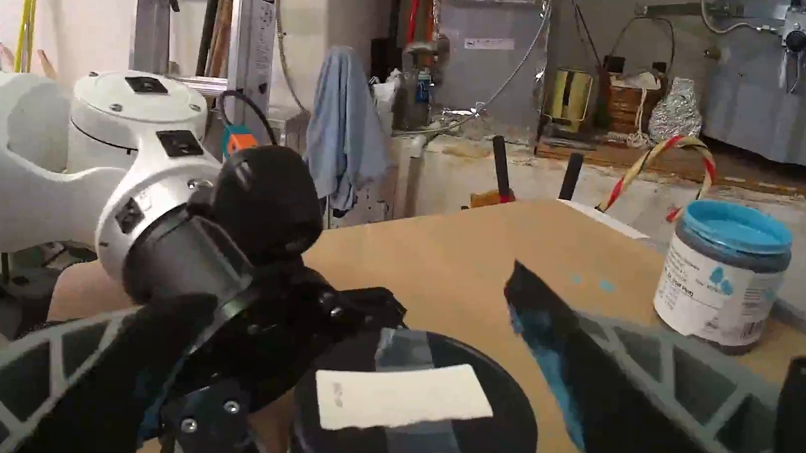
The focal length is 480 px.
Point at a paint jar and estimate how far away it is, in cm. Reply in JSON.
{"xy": [727, 257], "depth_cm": 25.5}
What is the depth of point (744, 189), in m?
1.13
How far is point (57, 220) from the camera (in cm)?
23.5
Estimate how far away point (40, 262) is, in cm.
162.2
